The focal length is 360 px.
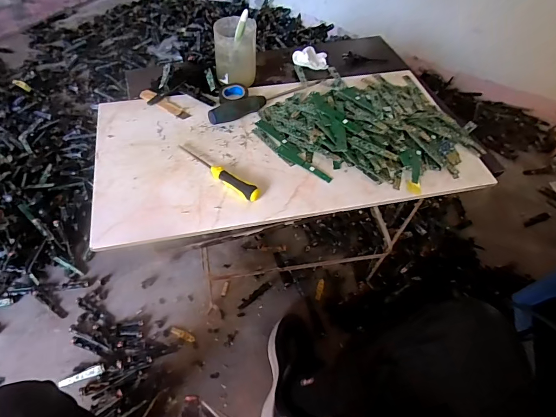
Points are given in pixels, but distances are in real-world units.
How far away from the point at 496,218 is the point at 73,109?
1.293 meters

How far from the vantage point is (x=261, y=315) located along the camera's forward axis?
0.850m

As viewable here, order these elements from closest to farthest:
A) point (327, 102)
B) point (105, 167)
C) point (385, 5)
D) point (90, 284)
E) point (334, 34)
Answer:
point (105, 167) < point (327, 102) < point (90, 284) < point (385, 5) < point (334, 34)

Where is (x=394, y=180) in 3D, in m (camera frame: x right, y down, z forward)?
(0.172, -0.042, 0.547)

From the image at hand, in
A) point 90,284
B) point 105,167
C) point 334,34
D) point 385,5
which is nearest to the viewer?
point 105,167

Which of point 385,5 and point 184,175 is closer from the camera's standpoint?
point 184,175

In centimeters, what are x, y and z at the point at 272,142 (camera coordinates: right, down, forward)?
(-1.0, -10.4, 57.0)

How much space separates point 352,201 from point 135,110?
378 mm

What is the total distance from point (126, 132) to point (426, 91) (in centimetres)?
52.5

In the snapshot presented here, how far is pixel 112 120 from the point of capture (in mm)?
563

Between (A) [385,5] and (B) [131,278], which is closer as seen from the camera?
(B) [131,278]

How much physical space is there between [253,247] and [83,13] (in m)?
1.248

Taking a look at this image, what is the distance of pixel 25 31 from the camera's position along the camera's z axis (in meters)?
1.308

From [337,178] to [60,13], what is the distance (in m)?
1.475

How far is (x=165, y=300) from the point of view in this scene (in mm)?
842

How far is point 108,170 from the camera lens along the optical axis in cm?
50.7

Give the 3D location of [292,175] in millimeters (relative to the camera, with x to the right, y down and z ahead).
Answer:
(20, -49, 536)

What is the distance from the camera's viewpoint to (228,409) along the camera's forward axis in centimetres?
72.7

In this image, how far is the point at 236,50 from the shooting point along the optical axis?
23.56 inches

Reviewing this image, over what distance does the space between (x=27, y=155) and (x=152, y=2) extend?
0.884m

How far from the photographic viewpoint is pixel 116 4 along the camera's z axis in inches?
58.00

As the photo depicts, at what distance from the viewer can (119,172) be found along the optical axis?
50.6cm

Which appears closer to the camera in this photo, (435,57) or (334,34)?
(435,57)
